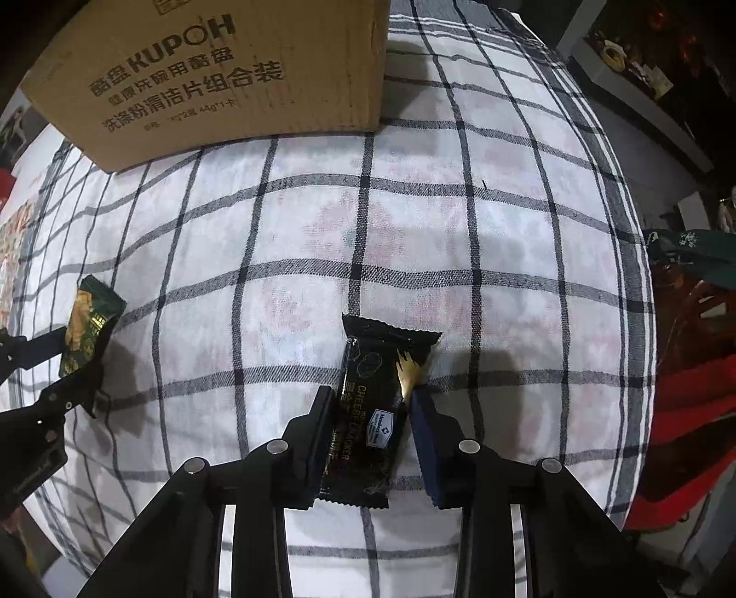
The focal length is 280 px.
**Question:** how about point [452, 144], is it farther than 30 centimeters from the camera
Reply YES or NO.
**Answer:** NO

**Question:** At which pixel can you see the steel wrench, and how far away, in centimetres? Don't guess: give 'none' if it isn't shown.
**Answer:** none

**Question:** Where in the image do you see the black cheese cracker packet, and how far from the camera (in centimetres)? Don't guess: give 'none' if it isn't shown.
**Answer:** [375, 405], 11.4 centimeters

